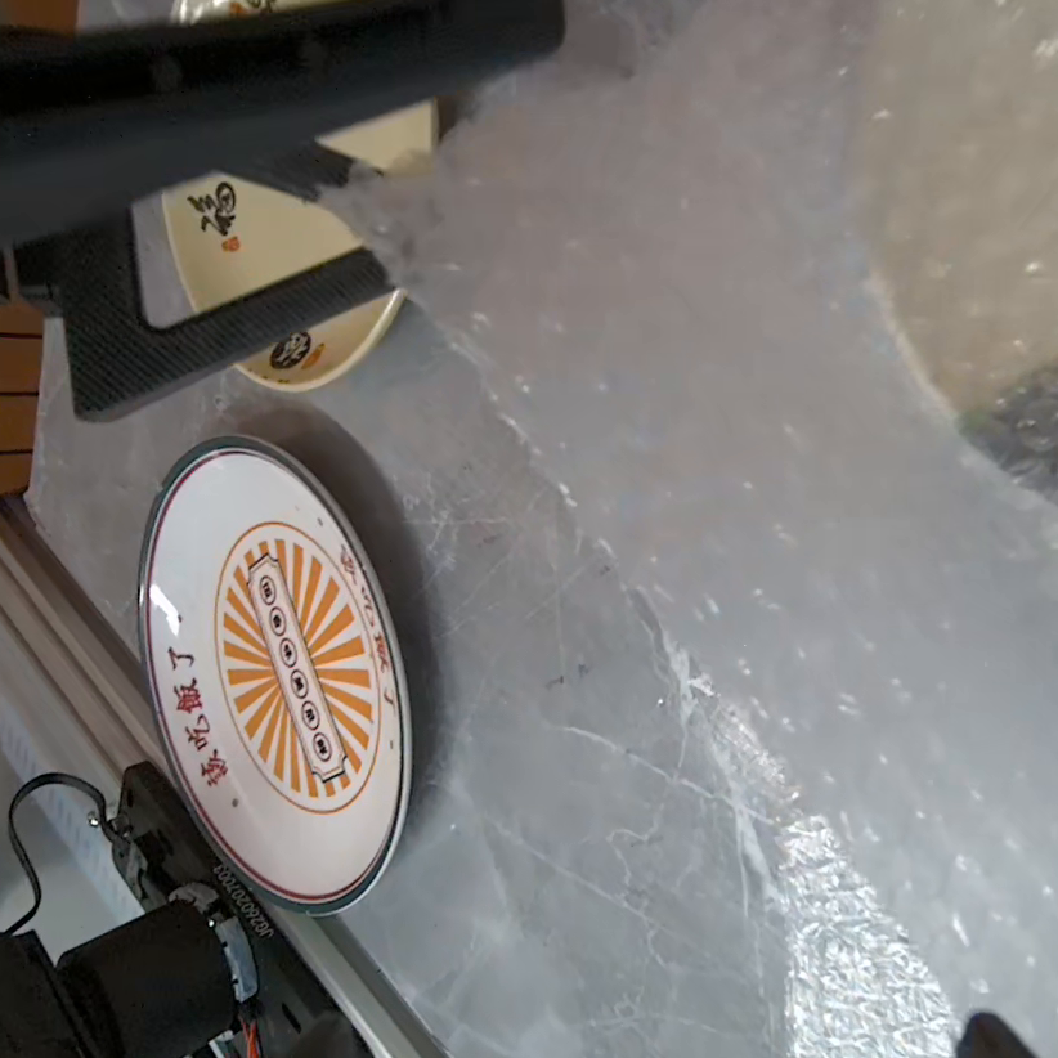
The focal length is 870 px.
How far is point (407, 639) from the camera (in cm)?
32.2
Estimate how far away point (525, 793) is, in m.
0.298
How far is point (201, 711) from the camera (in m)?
0.397
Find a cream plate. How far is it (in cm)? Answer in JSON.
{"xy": [264, 618], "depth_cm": 36.3}
